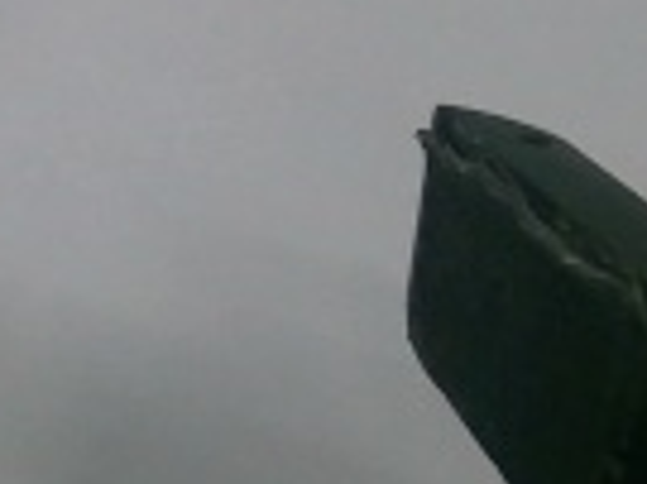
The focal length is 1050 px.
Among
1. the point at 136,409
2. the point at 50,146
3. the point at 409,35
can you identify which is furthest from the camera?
the point at 409,35

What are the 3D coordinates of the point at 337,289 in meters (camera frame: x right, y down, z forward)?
(0.001, 0.007, 0.155)

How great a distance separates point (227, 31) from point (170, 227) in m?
0.04

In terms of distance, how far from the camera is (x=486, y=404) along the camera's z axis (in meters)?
0.10

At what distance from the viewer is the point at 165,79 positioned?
0.17 metres

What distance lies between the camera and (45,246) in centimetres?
14.9

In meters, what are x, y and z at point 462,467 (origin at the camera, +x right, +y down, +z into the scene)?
(0.016, 0.028, 0.143)

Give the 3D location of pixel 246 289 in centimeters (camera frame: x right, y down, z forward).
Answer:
(-1.1, 0.7, 15.2)

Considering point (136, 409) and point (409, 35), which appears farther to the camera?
point (409, 35)

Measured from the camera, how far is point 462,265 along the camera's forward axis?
99 millimetres

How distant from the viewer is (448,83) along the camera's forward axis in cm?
18.5

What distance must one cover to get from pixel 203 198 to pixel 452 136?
0.216 ft

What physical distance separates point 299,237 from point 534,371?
7.4cm

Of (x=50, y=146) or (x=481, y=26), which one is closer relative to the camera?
(x=50, y=146)

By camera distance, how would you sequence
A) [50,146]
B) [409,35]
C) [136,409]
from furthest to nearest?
[409,35]
[50,146]
[136,409]

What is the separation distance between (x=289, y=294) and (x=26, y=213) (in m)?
0.04

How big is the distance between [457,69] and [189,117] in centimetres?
4.9

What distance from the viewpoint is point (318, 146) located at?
6.73 inches

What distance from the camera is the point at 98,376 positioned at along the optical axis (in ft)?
0.46

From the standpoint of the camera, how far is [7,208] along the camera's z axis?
151 mm

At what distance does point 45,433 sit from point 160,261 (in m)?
0.03

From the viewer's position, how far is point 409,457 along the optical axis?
0.14 meters
